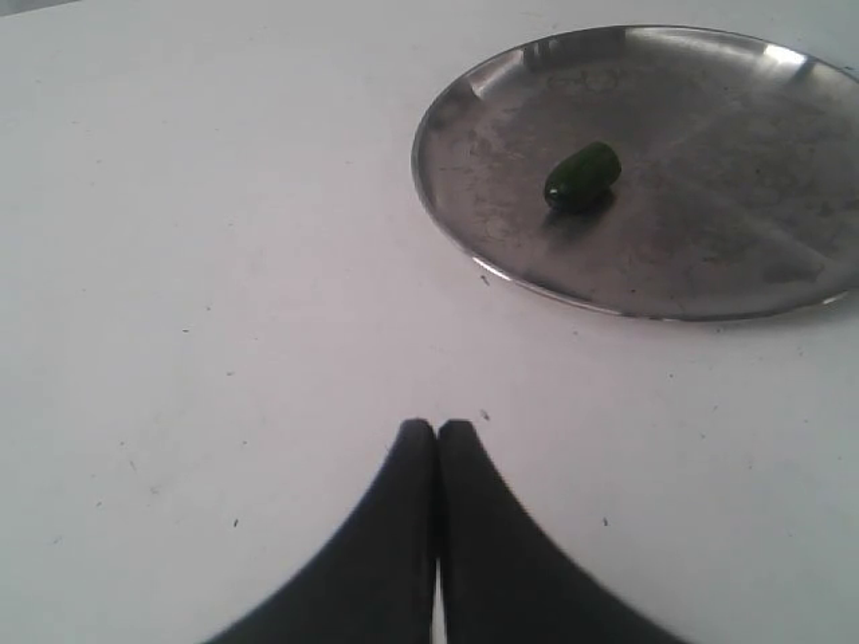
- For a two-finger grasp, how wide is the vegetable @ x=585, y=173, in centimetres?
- 2.4 cm
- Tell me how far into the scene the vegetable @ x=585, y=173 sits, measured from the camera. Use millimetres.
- 322 mm
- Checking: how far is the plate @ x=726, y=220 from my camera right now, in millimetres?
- 315 mm
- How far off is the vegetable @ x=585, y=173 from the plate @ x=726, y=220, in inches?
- 2.7 in
